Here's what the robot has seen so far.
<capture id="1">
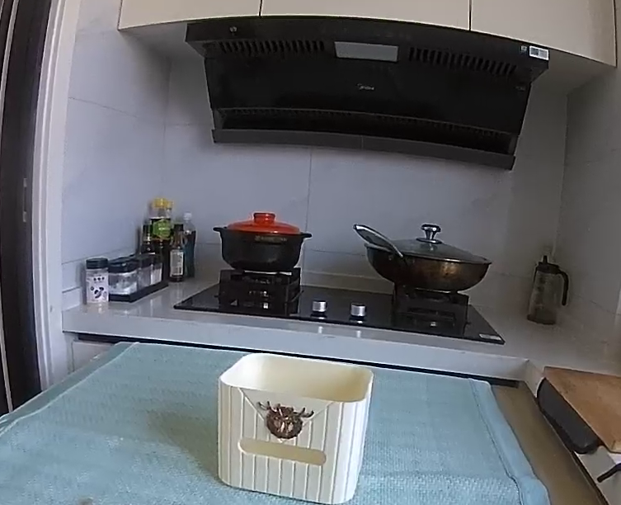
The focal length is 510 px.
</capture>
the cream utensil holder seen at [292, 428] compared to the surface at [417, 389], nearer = cream utensil holder seen at [292, 428]
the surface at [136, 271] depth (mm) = 1246
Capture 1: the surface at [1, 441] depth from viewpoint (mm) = 567
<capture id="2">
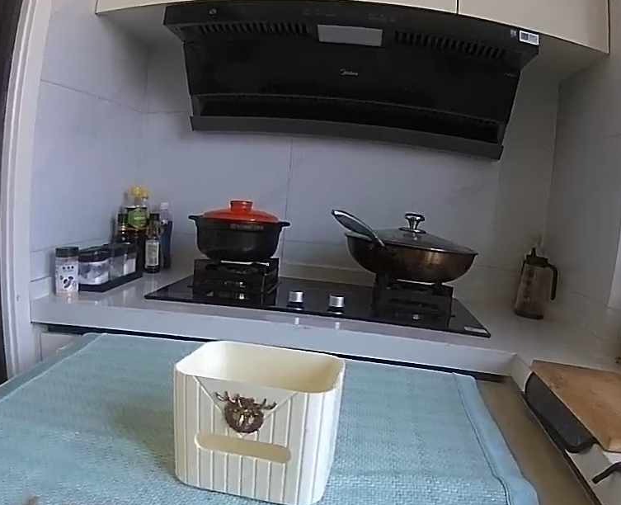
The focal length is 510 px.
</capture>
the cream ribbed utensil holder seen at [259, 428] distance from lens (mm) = 451
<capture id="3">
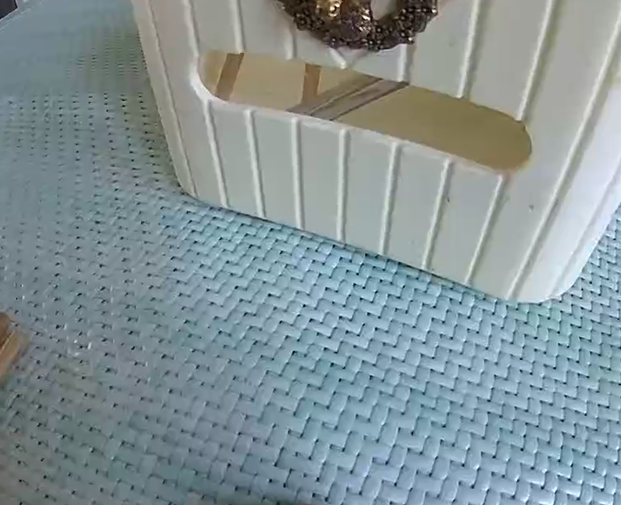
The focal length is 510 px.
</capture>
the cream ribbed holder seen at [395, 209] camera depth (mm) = 153
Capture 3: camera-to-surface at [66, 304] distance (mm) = 165
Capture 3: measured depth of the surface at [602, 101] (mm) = 99
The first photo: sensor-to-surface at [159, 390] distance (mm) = 795
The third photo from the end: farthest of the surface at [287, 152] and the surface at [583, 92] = surface at [287, 152]
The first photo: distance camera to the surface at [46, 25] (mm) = 949
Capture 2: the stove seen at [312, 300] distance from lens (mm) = 1149
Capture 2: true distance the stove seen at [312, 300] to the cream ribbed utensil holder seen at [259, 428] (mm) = 702
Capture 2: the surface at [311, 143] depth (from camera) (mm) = 1506
